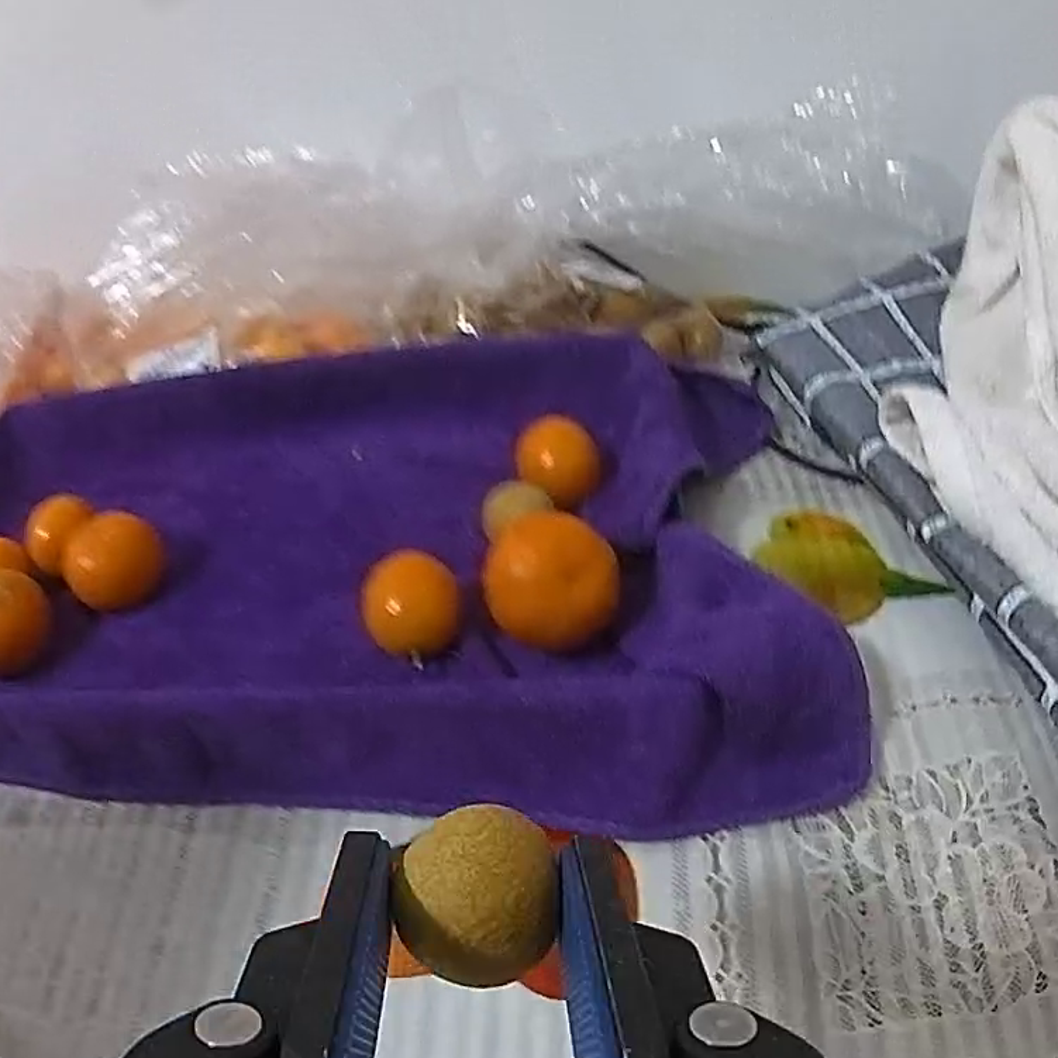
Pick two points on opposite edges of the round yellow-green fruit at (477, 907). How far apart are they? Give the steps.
True size ~ 2.5 cm
Opposite edges: (474, 988), (483, 805)
Size in the image = sqrt((483 - 474)**2 + (988 - 805)**2) = 183 px
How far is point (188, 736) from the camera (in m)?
0.238
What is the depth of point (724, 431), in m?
0.352
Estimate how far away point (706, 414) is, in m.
0.355
